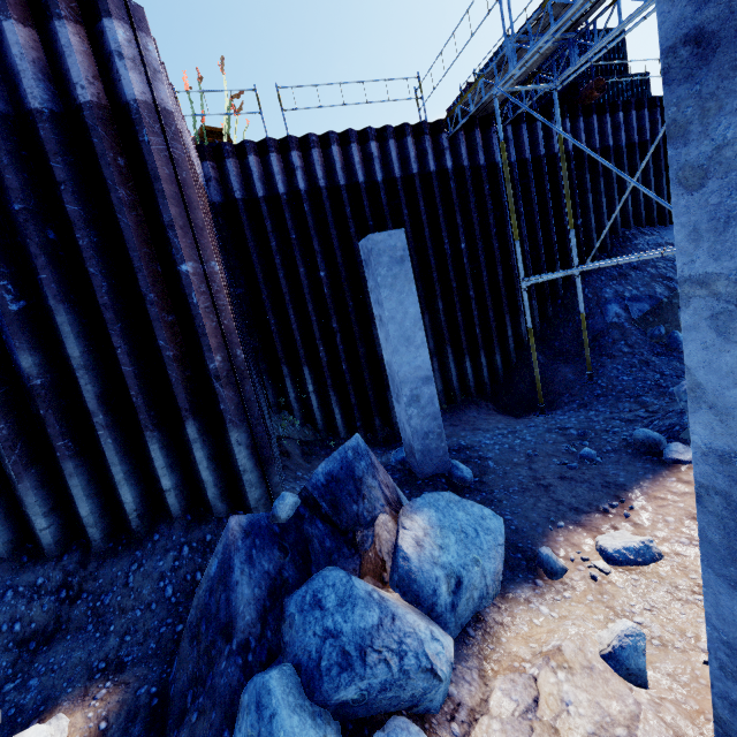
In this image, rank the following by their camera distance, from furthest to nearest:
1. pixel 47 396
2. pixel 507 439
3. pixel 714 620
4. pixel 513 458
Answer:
pixel 507 439, pixel 513 458, pixel 47 396, pixel 714 620

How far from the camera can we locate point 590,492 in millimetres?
5422

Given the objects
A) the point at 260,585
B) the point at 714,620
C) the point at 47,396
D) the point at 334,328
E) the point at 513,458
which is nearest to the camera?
the point at 714,620

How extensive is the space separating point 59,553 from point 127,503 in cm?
99

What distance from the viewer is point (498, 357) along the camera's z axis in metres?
10.8

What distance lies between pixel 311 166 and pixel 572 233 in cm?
636

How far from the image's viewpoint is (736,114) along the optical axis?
4.59 feet

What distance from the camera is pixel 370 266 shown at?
6043 mm

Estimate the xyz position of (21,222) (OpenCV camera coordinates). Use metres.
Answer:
(-4.04, -1.69, 4.29)

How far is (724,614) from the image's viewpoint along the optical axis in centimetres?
194

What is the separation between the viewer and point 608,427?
23.4ft

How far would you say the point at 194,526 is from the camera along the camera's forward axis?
5.09 metres

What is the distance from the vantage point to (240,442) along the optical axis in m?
5.21

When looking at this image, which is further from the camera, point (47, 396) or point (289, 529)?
point (47, 396)

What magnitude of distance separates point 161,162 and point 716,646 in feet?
21.9

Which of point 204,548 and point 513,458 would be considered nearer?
point 204,548

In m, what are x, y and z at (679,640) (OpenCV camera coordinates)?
(2.68, 2.34, 3.17)

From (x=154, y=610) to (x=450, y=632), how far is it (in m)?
3.51

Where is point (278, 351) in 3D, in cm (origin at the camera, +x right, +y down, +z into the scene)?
(-223, -41, 911)

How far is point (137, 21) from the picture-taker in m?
4.57

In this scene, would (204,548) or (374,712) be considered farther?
(204,548)

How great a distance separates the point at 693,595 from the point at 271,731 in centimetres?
394

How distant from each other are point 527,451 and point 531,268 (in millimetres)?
6350
